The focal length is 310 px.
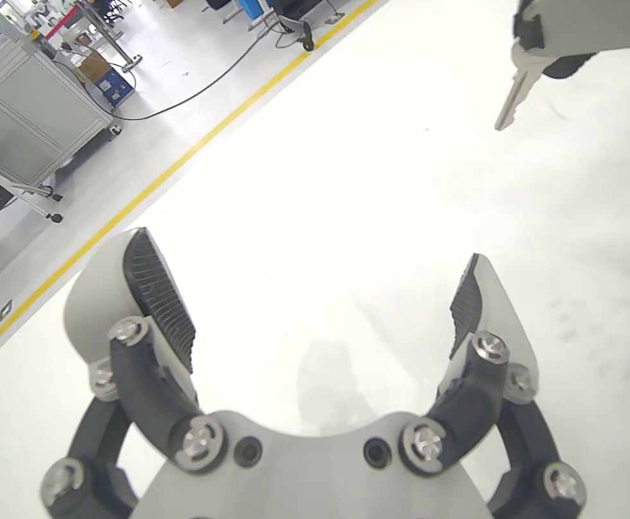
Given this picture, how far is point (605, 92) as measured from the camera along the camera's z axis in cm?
21.3

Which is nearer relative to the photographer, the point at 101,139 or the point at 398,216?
the point at 398,216

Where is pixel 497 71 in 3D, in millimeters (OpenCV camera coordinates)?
(169, -173, 265)

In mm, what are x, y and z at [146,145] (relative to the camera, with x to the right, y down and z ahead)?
(-1284, -864, 2259)

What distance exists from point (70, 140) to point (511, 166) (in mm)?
3310

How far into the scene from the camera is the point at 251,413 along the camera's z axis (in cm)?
21.3

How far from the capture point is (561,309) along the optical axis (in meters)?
0.169

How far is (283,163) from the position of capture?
0.319 m

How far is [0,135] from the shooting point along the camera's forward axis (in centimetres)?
218.2

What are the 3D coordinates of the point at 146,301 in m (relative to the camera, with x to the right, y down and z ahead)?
(-0.048, 0.012, 0.087)

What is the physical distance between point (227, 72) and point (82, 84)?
1.370 meters

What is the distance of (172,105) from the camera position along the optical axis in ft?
8.027

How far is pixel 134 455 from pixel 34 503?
4.69 inches

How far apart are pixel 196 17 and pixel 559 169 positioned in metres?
4.801

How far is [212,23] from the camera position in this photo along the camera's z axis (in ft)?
10.485

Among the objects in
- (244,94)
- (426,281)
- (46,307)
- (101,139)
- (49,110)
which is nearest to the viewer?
(426,281)

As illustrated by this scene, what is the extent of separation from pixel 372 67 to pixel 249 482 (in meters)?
0.392

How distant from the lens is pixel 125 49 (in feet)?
14.001

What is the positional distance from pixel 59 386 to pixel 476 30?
22.09 inches

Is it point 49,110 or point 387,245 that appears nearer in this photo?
point 387,245

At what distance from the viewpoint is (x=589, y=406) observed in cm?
14.7

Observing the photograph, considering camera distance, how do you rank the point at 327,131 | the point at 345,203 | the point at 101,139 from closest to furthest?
the point at 345,203
the point at 327,131
the point at 101,139

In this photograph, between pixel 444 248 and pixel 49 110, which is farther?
pixel 49 110
